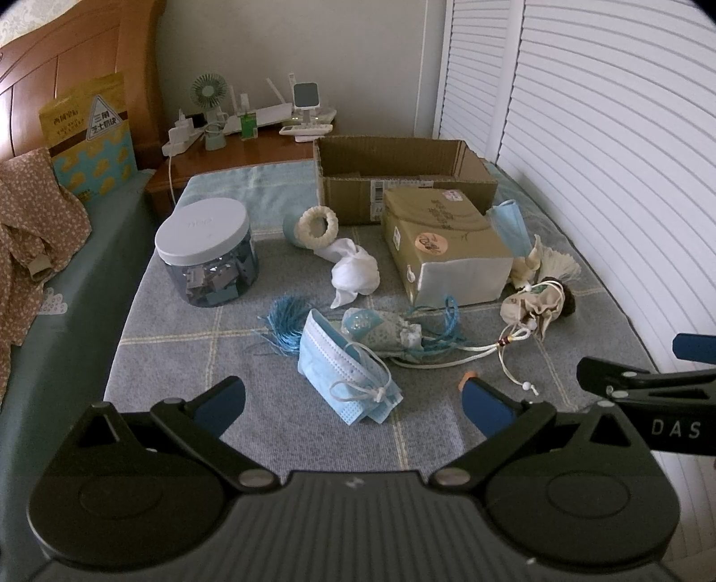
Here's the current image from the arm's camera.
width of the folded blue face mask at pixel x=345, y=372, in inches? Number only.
1.9
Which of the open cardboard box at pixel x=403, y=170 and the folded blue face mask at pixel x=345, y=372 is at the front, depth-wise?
folded blue face mask
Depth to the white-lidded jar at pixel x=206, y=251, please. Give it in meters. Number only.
0.266
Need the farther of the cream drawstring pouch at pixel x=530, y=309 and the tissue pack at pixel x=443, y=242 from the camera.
tissue pack
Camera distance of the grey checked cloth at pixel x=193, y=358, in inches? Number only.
10.6
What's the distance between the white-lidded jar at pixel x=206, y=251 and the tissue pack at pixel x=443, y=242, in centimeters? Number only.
20.7
